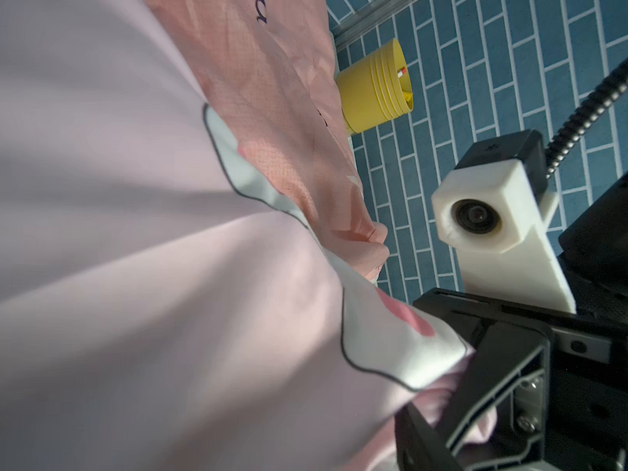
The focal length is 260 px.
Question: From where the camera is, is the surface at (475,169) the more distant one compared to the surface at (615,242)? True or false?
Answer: False.

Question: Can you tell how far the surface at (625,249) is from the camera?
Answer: 12.6 cm.

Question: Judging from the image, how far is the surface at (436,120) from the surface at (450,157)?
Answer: 8.9 cm.

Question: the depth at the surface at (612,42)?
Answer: 43.4 cm.

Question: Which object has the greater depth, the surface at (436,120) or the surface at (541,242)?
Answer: The surface at (436,120).

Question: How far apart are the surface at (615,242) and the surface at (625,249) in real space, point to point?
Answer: 0.5 cm.

